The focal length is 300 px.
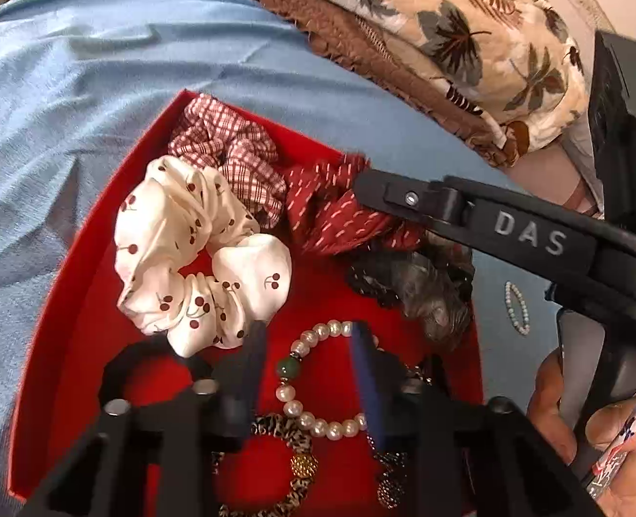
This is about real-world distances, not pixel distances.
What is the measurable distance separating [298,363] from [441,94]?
0.471 meters

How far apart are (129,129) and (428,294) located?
8.59 inches

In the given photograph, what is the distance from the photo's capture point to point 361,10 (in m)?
0.318

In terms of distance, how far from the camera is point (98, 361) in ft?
0.330

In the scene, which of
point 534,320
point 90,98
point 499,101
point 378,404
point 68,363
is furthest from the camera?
point 499,101

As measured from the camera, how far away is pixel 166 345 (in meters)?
0.117

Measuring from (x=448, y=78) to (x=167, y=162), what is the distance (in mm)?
460

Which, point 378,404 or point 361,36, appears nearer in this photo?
point 378,404

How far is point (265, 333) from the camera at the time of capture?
4.47 inches

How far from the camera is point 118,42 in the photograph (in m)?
0.190

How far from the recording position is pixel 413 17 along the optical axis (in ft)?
1.010

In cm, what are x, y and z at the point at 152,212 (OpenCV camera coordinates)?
(-5.8, -1.6, 9.4)

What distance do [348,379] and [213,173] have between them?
5.07 inches

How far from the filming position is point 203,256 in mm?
128

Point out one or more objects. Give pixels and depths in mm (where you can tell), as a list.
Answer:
- white cherry-print scrunchie (196, 256): 117 mm
- green bead (288, 368): 140 mm
- black hair tie (117, 363)
- red tray (68, 314): 94 mm
- leopard-print bracelet (265, 515)

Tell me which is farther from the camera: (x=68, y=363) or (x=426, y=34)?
(x=426, y=34)

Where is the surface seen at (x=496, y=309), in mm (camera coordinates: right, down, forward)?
(190, 55, 277)

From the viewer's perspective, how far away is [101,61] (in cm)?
16.1
